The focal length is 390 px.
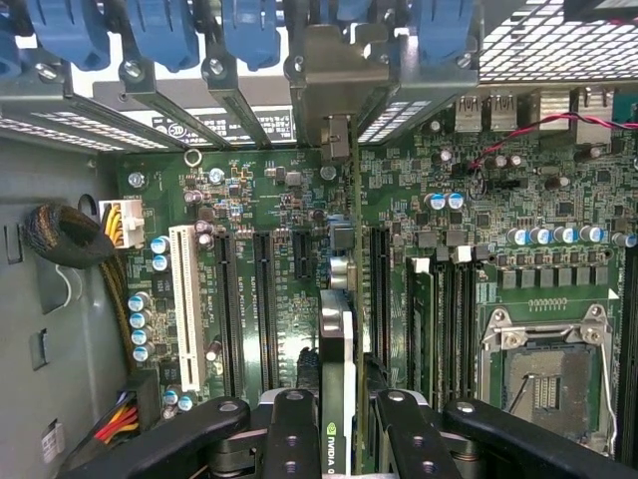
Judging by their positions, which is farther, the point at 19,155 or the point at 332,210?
the point at 332,210

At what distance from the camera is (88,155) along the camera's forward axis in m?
0.189

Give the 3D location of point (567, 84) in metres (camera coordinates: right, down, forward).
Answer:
(0.111, -0.071, 0.173)

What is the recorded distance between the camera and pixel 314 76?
9.3 centimetres

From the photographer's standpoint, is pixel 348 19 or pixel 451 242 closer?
pixel 348 19

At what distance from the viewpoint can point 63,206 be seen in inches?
6.22

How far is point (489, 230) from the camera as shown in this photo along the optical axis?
21.3 cm

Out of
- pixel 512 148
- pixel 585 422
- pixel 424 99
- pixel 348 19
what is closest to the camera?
pixel 348 19

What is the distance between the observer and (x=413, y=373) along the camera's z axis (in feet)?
0.716

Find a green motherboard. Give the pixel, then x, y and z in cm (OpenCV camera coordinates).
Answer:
[299,200], at (-1.0, -2.3, 20.8)

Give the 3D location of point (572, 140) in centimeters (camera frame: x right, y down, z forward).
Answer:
(12.1, -4.9, 18.4)

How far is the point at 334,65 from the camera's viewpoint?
9.3 cm

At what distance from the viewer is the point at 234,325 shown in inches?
8.40

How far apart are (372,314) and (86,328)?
0.466ft

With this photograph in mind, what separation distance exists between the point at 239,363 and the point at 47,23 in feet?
0.575

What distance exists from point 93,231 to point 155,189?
0.144 feet

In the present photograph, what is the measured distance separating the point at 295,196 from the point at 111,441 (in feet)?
0.474

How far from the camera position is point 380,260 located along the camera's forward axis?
21.0cm
